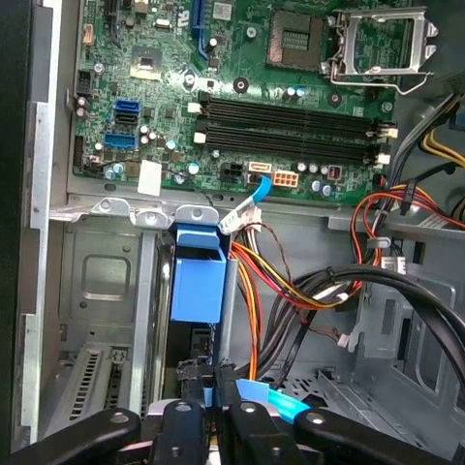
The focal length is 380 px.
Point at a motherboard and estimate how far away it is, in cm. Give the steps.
Pixel: (211, 89)
Endpoints: (77, 78), (393, 103)
Size in the image = sqrt((393 - 77)**2 + (103 - 78)**2) = 317 px
True size ~ 24.8 cm
Depth = focal length * true size / size in the image = 380 * 24.8 / 317 = 29.7 cm
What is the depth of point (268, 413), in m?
0.108
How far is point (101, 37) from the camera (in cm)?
28.0
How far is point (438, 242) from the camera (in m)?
0.252
